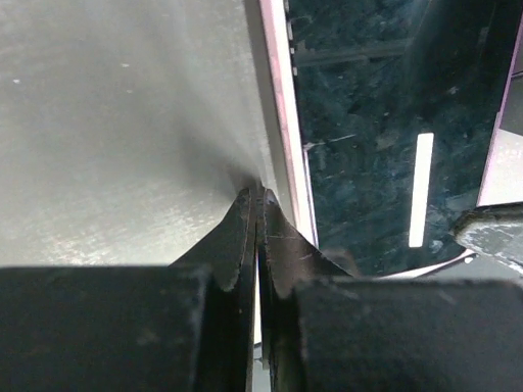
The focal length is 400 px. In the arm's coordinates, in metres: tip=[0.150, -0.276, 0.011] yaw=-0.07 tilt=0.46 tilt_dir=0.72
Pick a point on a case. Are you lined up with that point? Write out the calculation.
Case: at (274, 56)
Where the gripper would land: (257, 198)
Error right in the picture ≈ 0.005 m
Error up in the picture ≈ 0.054 m
Picture right, in the arm's axes = (cos(yaw), sin(yaw)) = (cos(-0.07), sin(-0.07)) = (0.998, -0.070)
Picture up, in the arm's axes = (-sin(yaw), cos(yaw)) = (0.070, 0.998)
Move = error right · picture right + error up · picture up = 0.005 · (0.998, -0.070) + 0.054 · (0.070, 0.998) = (0.009, 0.054) m
Target = tip + move = (0.150, -0.276) + (0.009, 0.054) = (0.159, -0.222) m
Distance to move = √(0.009² + 0.054²) = 0.055 m
Lined up (within 0.02 m)? 0.055 ≥ 0.02, so no
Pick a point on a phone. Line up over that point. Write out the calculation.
Phone: at (392, 87)
Where the gripper would land: (257, 198)
Error right in the picture ≈ 0.046 m
Error up in the picture ≈ 0.041 m
Picture right, in the arm's axes = (cos(yaw), sin(yaw)) = (cos(-0.07), sin(-0.07)) = (0.998, -0.070)
Picture up, in the arm's axes = (-sin(yaw), cos(yaw)) = (0.070, 0.998)
Move = error right · picture right + error up · picture up = 0.046 · (0.998, -0.070) + 0.041 · (0.070, 0.998) = (0.049, 0.038) m
Target = tip + move = (0.150, -0.276) + (0.049, 0.038) = (0.199, -0.238) m
Distance to move = √(0.049² + 0.038²) = 0.062 m
Lined up already (within 0.02 m)? 0.062 ≥ 0.02, so no
